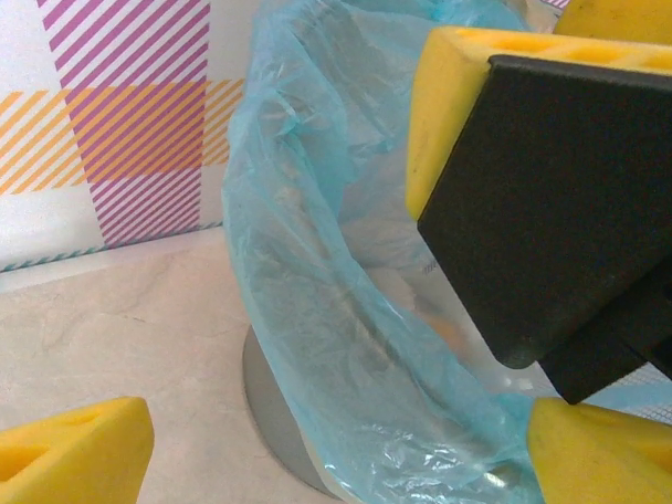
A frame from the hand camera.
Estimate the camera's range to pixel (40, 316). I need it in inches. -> 14 in.
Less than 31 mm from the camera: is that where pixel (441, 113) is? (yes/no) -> No.
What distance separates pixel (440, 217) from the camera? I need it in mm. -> 81 mm.
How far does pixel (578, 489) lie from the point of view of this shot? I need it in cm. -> 8 cm.
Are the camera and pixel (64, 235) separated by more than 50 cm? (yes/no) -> No.
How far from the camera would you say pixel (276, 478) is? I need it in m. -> 0.33 m.
